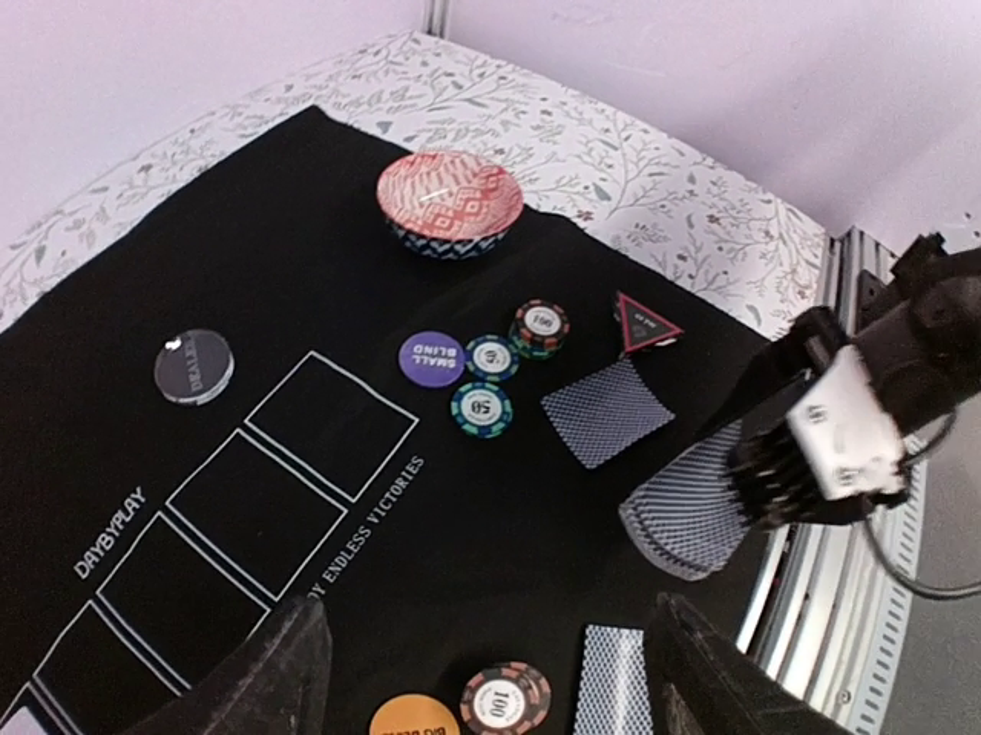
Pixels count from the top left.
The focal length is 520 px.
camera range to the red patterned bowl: 0.450m
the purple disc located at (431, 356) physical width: 0.047m
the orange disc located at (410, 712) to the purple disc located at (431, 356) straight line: 0.234m
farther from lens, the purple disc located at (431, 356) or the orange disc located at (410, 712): The purple disc
